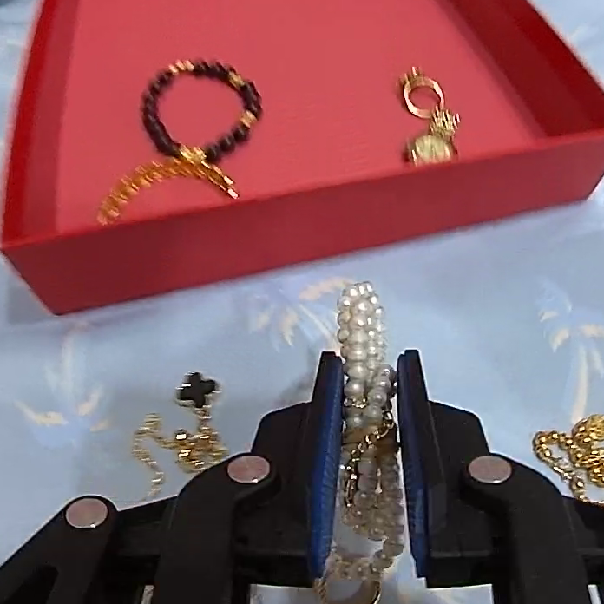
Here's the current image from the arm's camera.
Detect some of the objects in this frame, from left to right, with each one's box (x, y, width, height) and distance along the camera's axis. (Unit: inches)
gold chain necklace: [131, 372, 97, 126], 5.8 in
black bead bracelet: [141, 61, 121, 103], 8.7 in

